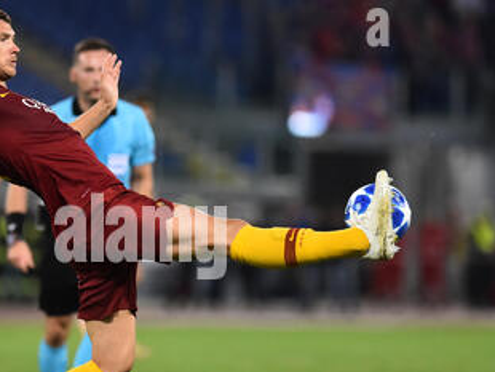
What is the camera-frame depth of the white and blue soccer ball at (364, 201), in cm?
850.8
